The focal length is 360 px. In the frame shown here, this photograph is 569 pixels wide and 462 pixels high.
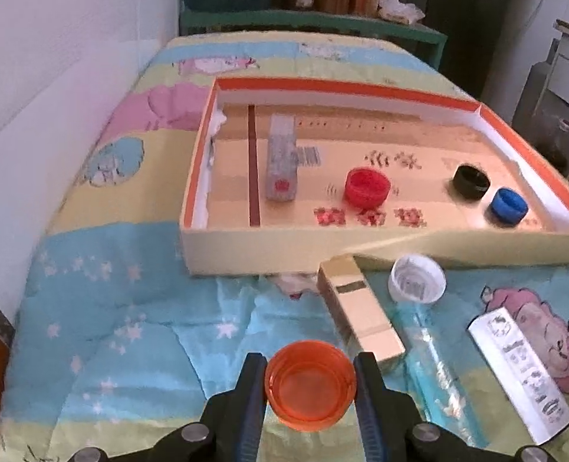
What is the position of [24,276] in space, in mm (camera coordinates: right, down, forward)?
(-162, 23, 182)

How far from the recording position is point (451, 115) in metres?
0.369

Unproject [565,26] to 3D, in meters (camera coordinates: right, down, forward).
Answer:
(1.066, -0.860, 0.932)

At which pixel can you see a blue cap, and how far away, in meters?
[507, 205], 0.236 meters

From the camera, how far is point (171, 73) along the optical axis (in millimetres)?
454

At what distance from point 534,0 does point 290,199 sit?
2.455m

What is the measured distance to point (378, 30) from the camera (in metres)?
0.949

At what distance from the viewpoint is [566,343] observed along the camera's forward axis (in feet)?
0.536

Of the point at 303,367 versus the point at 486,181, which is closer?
the point at 303,367

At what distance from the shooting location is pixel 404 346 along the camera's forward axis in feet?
0.512

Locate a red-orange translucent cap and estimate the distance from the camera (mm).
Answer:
[309,391], 114 mm

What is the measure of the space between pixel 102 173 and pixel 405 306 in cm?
23.7

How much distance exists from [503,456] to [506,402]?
0.324 ft

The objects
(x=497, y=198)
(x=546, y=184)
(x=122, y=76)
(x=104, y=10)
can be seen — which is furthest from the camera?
(x=122, y=76)

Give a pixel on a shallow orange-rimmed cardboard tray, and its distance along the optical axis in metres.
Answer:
(375, 259), 0.189 metres

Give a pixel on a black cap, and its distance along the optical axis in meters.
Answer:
[470,181], 0.267 meters

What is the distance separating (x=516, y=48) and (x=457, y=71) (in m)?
0.469

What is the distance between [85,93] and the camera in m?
0.286

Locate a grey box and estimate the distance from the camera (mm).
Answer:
(280, 165), 233 mm

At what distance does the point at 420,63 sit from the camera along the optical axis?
61.1 centimetres

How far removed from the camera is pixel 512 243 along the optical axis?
193 mm

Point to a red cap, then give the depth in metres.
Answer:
(367, 185), 0.247 metres

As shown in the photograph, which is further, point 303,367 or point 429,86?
point 429,86
